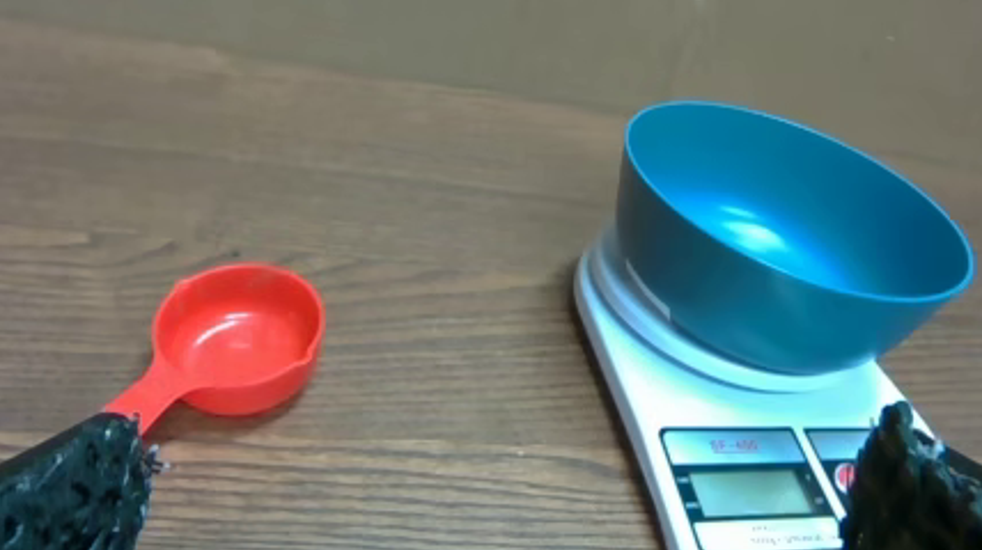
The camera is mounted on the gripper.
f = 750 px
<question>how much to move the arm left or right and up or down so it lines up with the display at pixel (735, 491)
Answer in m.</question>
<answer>0.089 metres right and 0.165 metres down</answer>
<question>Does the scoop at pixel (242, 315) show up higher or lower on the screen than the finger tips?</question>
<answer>higher</answer>
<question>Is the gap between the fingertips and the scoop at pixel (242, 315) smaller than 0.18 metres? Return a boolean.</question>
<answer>false</answer>
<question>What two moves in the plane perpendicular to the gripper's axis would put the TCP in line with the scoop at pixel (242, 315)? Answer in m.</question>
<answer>0.115 metres left and 0.113 metres down</answer>
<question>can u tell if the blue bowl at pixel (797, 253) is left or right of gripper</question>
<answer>right</answer>
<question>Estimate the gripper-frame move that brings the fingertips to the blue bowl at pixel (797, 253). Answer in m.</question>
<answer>0.162 metres right, 0.144 metres down and 0.296 metres forward</answer>
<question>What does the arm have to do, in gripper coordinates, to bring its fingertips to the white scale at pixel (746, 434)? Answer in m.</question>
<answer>0.101 metres right, 0.161 metres down and 0.172 metres forward</answer>
